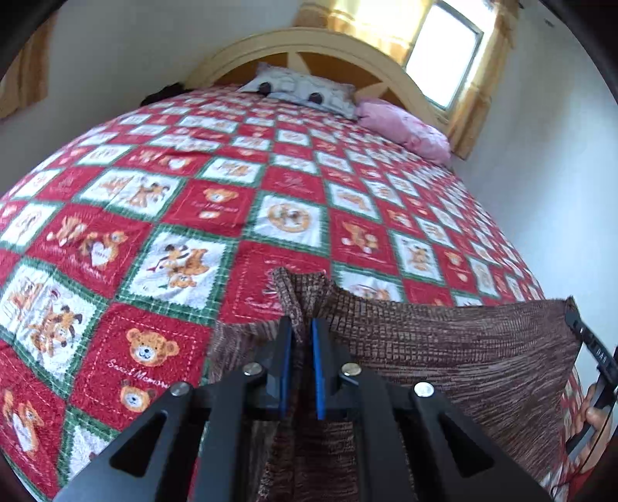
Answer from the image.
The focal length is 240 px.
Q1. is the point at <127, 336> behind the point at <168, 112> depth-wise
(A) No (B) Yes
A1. (A) No

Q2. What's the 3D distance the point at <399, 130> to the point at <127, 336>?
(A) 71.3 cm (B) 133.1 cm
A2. (B) 133.1 cm

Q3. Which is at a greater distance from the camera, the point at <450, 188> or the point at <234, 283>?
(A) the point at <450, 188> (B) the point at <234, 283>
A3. (A) the point at <450, 188>

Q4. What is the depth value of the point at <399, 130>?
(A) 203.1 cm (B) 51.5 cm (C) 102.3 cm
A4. (C) 102.3 cm

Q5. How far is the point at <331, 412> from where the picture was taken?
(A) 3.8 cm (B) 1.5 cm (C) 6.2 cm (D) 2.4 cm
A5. (C) 6.2 cm

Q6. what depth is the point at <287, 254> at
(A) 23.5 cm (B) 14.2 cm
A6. (A) 23.5 cm

